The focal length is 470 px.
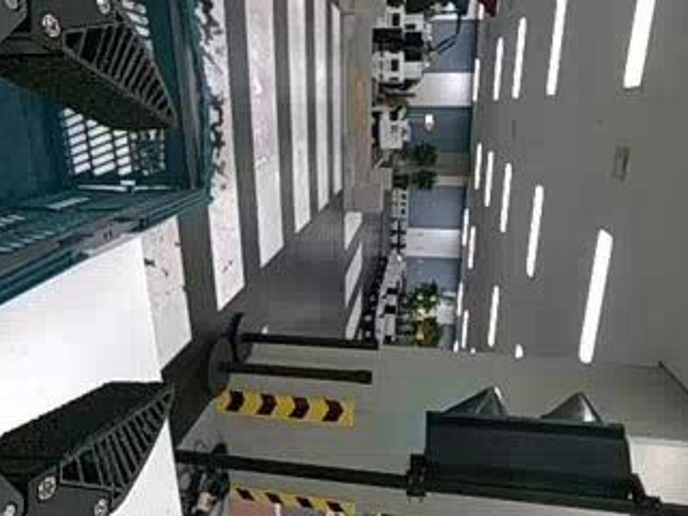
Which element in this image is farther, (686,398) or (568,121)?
(568,121)

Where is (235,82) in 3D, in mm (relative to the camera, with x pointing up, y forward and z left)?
(1034, 2738, 640)

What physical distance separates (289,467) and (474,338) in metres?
9.884

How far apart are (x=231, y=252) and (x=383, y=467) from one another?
4.933 feet

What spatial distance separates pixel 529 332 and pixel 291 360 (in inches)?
164.91

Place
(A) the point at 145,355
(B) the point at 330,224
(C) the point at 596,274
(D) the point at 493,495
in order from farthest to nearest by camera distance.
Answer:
(B) the point at 330,224, (C) the point at 596,274, (D) the point at 493,495, (A) the point at 145,355

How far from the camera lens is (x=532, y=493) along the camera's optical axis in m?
1.625

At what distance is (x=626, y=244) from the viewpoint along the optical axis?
138.63 inches

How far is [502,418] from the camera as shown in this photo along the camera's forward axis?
173.5cm

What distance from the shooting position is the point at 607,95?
4035 mm

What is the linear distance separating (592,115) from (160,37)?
4.818m

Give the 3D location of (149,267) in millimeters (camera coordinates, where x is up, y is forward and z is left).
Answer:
(-41, 1955, 816)

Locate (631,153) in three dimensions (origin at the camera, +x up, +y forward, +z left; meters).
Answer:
(0.796, 3.512, -2.185)

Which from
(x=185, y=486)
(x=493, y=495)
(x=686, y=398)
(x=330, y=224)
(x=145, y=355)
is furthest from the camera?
(x=330, y=224)

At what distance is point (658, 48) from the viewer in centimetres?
317.8

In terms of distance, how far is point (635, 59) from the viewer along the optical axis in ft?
11.422

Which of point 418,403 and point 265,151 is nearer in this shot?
point 418,403

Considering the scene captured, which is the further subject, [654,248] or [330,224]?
[330,224]

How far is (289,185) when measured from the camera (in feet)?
12.943

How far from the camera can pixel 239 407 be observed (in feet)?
8.649

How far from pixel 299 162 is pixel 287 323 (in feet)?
4.748

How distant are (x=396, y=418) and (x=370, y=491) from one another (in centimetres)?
48.5

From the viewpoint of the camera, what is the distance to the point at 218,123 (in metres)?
2.528
